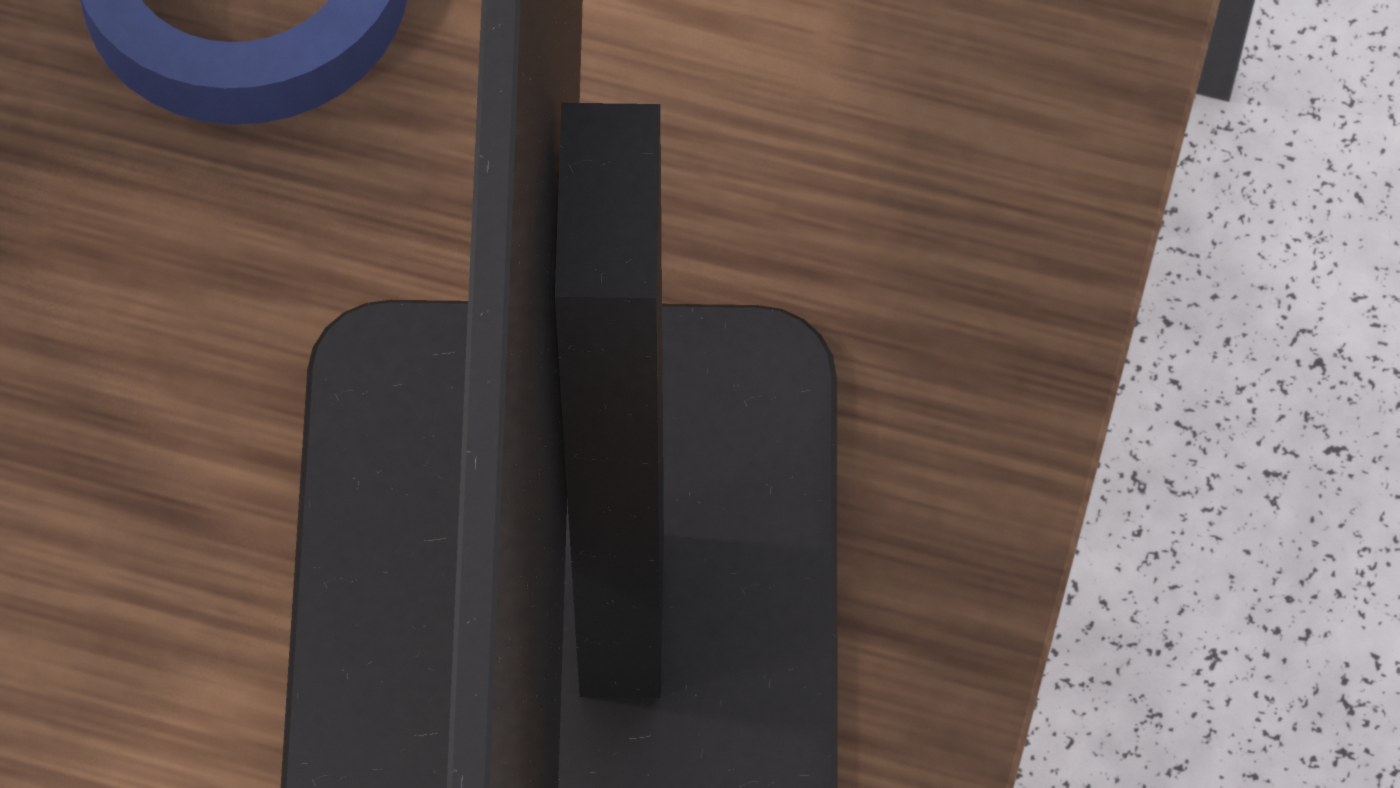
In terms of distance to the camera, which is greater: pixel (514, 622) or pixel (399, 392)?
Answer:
Pixel (399, 392)
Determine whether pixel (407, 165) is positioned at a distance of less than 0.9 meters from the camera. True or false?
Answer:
False
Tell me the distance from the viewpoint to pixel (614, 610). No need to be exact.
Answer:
Around 1.1 meters
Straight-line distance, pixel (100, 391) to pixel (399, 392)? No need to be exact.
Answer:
Around 0.1 meters
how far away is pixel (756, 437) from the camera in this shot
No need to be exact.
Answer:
Around 1.2 meters
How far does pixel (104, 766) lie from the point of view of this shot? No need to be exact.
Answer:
Around 1.2 meters
